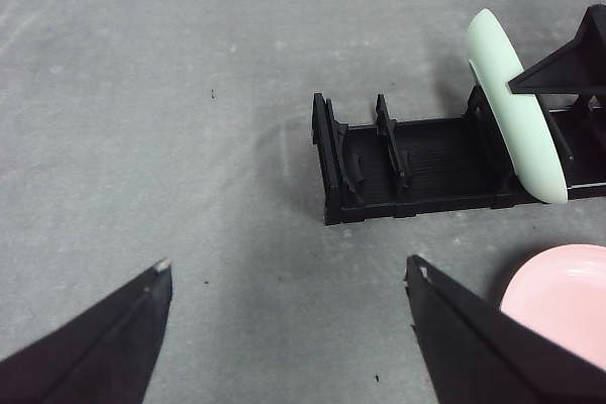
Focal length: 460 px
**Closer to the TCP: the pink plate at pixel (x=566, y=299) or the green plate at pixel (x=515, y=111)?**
the green plate

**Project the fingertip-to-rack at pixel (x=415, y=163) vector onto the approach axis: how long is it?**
approx. 15.0 inches

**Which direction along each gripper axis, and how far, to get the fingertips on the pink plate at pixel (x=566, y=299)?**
right 10.2 inches, down 8.0 inches, forward 10.1 inches

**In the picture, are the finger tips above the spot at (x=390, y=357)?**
yes

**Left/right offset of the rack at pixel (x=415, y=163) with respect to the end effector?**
right 5.5 inches

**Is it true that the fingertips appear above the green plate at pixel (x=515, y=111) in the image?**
no

